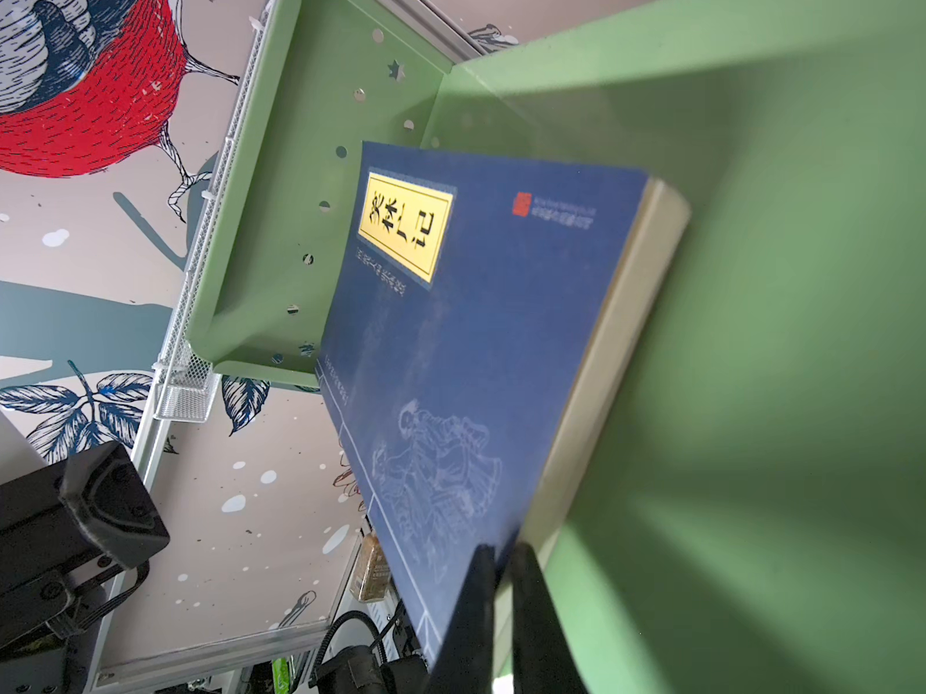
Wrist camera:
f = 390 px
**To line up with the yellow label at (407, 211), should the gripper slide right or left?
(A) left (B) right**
A

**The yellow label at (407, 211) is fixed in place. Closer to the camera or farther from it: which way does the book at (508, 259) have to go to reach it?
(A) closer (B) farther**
B

